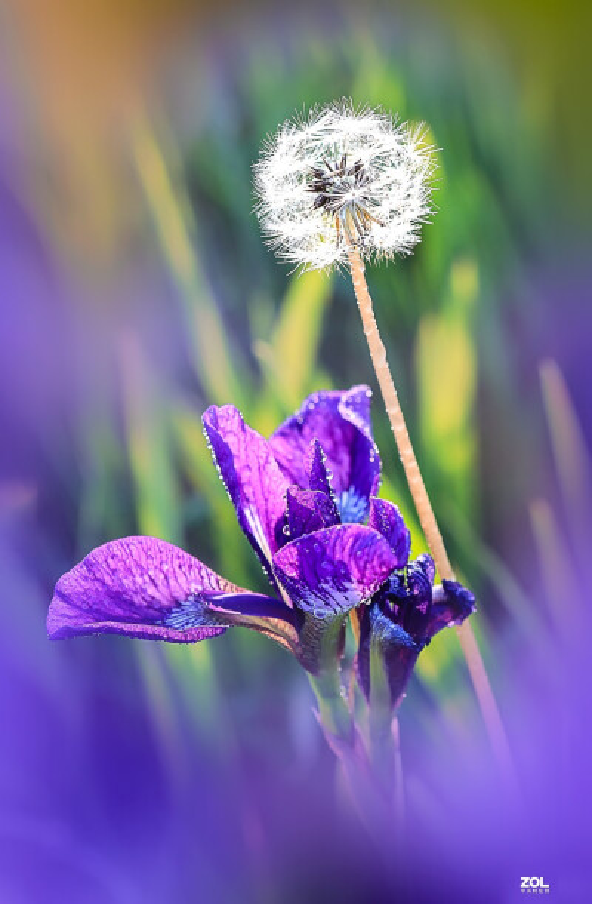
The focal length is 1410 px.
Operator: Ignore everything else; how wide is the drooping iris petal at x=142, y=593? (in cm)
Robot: About 2.3 centimetres, judging by the image.
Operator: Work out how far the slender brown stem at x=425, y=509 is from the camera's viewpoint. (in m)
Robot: The slender brown stem at x=425, y=509 sits about 0.358 metres away.
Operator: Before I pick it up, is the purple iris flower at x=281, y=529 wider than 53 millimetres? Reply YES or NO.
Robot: YES
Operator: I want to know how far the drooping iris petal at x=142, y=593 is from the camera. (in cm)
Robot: Looks like 32.7 centimetres.
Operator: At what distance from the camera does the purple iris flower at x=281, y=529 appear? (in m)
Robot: Around 0.339 metres.
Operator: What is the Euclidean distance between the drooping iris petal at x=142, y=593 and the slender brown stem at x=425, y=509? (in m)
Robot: Best guess: 0.077 metres.
